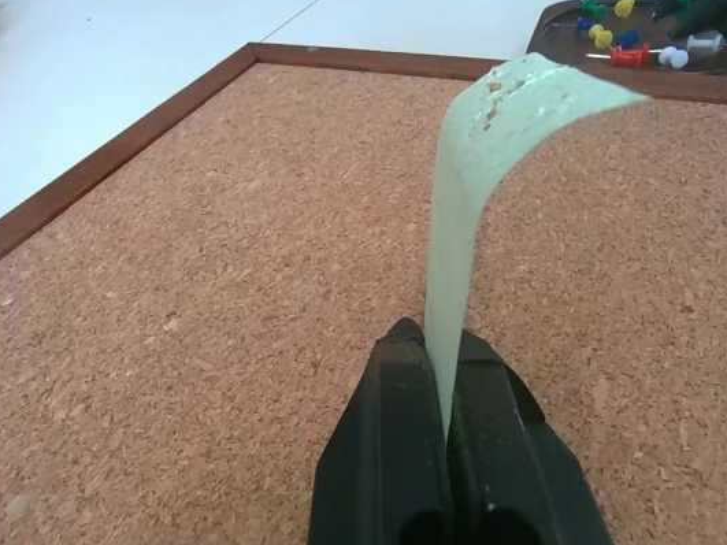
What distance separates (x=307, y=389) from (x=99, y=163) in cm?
14.9

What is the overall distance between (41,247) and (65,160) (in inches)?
2.84

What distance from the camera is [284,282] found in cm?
15.5

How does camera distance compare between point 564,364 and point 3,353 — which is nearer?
point 564,364

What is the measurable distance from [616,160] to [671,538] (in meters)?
0.125

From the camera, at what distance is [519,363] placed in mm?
124

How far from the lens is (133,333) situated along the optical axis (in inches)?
5.84

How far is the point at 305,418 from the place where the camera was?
121mm

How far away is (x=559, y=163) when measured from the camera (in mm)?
180

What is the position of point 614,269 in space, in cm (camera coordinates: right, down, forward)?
(6.7, -0.1, 14.1)

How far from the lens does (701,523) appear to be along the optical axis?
9.3 centimetres

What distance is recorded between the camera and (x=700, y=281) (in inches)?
5.29

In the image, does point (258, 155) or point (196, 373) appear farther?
point (258, 155)

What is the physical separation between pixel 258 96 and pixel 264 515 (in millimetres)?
197

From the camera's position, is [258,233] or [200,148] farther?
[200,148]

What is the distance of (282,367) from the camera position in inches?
5.22

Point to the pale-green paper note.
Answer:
(489, 170)

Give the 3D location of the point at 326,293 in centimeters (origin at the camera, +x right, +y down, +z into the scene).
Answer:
(-1.0, 0.6, 15.0)
